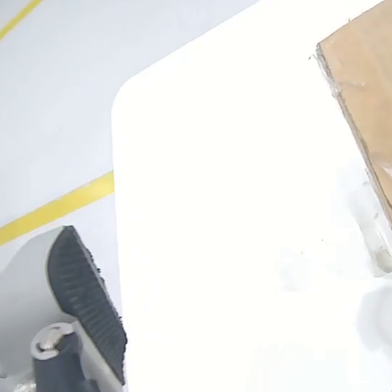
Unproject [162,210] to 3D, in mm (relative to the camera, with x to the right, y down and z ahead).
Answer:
(-44, 20, 462)

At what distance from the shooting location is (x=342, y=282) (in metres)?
0.302

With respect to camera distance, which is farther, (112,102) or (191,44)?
(112,102)

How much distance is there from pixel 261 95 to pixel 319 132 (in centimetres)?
9.3

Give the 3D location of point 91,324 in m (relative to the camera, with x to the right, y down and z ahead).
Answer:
(-0.030, 0.037, 0.100)

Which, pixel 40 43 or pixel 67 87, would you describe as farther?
pixel 40 43

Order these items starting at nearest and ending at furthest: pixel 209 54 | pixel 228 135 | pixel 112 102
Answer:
pixel 228 135, pixel 209 54, pixel 112 102

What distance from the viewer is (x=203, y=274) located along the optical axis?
0.399 metres

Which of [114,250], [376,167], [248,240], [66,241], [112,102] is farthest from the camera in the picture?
[112,102]

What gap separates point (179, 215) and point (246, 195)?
0.321ft

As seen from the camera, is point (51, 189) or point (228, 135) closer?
point (228, 135)

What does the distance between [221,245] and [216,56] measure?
25.4 cm

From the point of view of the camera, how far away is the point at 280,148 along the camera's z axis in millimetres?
380

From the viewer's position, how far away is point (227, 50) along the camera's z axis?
464 millimetres

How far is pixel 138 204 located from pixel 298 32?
0.298m

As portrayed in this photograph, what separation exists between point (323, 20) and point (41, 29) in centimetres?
219.7

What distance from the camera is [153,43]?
1553mm

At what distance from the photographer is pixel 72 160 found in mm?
1702

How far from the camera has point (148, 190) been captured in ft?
1.595

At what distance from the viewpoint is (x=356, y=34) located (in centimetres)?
18.3

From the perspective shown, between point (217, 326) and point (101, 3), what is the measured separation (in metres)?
1.917

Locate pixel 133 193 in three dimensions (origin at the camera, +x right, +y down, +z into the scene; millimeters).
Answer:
(-86, -3, 501)

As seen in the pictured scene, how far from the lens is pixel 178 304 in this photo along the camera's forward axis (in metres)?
0.409
